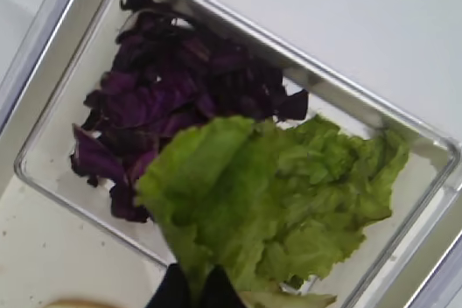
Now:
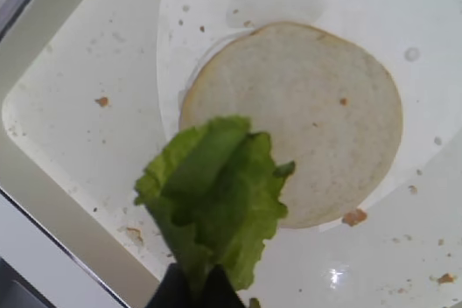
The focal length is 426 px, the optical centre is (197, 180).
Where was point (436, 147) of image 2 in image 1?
out of view
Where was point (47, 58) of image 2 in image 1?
out of view
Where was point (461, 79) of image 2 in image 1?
out of view
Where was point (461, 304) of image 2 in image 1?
out of view
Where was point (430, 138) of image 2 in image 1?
out of view
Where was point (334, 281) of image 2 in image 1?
out of view
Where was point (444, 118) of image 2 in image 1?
out of view
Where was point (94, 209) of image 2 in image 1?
out of view
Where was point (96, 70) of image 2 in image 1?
out of view
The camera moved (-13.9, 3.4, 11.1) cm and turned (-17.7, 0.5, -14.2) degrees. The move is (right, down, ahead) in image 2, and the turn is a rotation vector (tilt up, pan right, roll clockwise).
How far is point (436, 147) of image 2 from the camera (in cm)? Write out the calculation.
Same point in image 1: out of view, so can't triangulate
Depth ≈ 19.4 cm
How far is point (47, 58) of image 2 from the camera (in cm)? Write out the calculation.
Same point in image 1: out of view, so can't triangulate
Depth ≈ 21.0 cm
